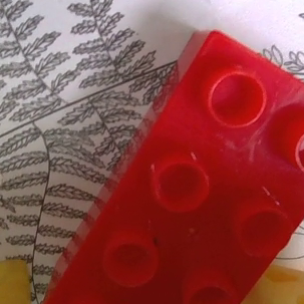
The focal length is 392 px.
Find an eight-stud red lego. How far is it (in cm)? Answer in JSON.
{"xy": [201, 221], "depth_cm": 7.1}
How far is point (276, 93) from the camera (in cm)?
6.5
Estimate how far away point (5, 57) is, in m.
0.08
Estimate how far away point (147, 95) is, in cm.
8.3
